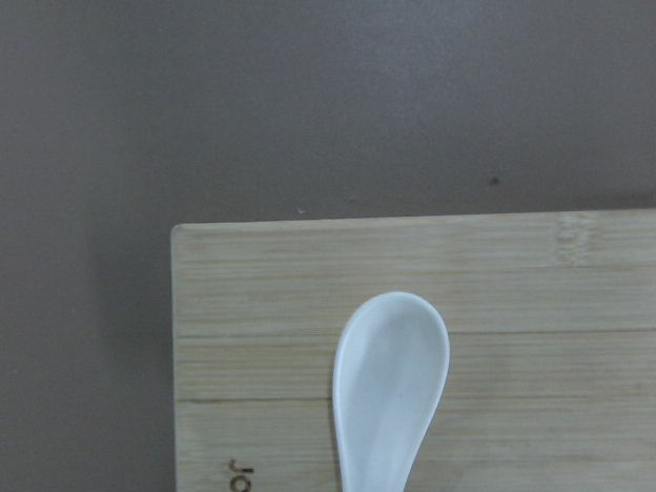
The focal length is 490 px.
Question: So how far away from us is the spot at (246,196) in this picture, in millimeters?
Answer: 192 mm

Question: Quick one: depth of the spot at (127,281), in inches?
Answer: 7.6 in

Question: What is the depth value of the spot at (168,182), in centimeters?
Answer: 19.3 cm

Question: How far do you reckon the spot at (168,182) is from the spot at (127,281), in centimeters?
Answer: 4.3 cm

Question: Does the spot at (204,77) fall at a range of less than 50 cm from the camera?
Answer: yes

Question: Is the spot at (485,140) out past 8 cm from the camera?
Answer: yes

